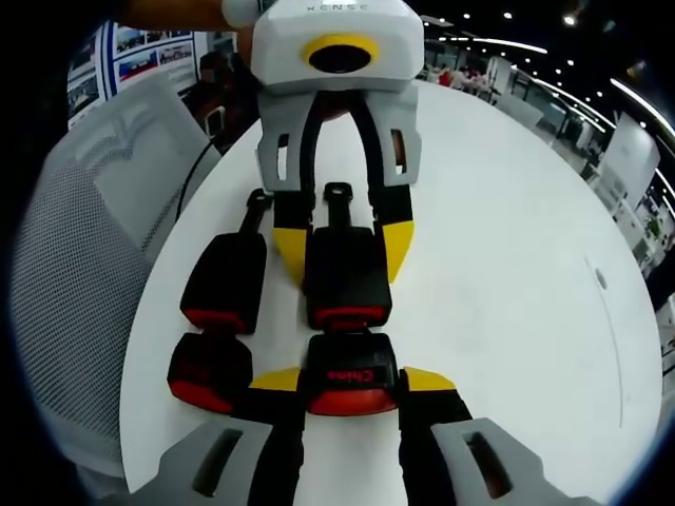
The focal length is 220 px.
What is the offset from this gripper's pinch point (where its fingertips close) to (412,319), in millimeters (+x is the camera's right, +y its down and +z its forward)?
(47, -18, 31)

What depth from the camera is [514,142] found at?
0.477 metres

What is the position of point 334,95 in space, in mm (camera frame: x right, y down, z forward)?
(-6, -111, 119)

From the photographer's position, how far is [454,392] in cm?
7.5

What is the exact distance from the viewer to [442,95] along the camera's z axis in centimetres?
75.1

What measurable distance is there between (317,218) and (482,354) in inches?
7.44

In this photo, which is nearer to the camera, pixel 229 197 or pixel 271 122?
pixel 271 122

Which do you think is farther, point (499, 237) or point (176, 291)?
point (499, 237)

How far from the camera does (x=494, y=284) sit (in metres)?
0.177

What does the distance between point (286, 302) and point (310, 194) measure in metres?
0.079

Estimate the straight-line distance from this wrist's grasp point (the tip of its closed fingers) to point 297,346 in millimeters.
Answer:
39

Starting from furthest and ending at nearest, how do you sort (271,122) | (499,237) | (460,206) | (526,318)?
(460,206) > (499,237) > (526,318) > (271,122)

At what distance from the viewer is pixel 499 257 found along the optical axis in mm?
196

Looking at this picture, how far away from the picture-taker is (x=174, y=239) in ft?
0.621

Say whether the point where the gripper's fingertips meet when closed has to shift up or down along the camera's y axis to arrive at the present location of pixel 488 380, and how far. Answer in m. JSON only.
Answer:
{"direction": "down", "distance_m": 0.029}

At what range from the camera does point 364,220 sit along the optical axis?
21.3cm

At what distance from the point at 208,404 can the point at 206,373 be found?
21 millimetres

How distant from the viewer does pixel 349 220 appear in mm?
196

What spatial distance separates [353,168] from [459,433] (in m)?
0.282

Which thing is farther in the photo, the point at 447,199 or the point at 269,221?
the point at 447,199

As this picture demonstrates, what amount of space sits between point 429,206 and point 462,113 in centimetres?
63.7

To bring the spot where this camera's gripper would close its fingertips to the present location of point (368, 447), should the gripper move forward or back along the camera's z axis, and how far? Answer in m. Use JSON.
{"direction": "back", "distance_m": 0.022}

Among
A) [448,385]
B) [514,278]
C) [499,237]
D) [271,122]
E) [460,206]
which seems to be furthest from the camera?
[460,206]

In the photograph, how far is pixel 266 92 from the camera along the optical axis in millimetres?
95

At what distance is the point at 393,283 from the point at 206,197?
0.775ft

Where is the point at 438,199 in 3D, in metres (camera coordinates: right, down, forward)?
(0.111, -0.073, 0.242)

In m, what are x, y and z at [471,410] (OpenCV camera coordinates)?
(0.091, 0.107, 0.114)
